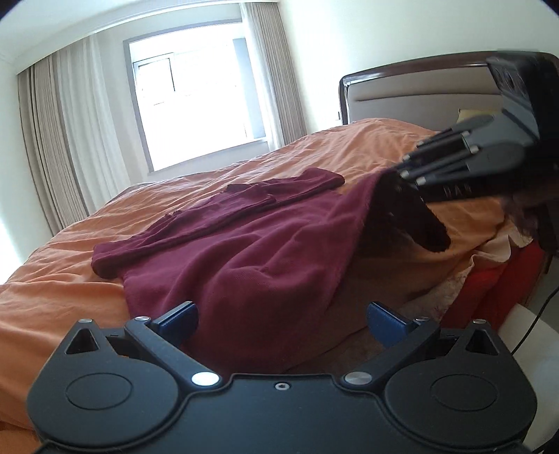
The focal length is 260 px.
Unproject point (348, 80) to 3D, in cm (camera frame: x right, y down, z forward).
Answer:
(54.5, -134.1, 184.2)

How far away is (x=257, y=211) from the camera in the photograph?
1.594ft

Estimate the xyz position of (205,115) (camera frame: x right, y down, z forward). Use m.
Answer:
(-1.058, -1.727, 3.184)

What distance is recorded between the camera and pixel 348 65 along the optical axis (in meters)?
1.888

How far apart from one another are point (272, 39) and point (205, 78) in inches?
43.98

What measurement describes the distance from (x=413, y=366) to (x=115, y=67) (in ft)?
10.917

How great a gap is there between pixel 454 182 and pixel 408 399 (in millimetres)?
139

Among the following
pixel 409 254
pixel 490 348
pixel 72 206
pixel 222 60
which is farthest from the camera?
pixel 222 60

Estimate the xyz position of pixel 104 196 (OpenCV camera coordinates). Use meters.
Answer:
(-1.930, -0.490, 2.348)

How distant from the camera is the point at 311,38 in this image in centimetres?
213.3

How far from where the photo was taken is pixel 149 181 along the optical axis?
261.4 cm

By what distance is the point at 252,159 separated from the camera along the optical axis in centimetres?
100.4

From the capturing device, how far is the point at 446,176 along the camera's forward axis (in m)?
0.142

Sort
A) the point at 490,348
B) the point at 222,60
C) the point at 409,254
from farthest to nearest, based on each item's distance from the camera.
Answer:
the point at 222,60 → the point at 409,254 → the point at 490,348

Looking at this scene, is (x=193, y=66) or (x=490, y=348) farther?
(x=193, y=66)

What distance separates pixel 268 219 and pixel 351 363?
26.5 cm

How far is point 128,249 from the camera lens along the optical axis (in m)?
0.382

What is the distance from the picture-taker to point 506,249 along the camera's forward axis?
1.001 feet

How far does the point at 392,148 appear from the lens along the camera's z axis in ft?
2.391

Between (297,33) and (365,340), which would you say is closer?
(365,340)

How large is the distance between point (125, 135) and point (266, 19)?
2157 millimetres

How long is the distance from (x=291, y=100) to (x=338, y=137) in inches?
87.54

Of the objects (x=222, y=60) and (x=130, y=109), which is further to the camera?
(x=222, y=60)
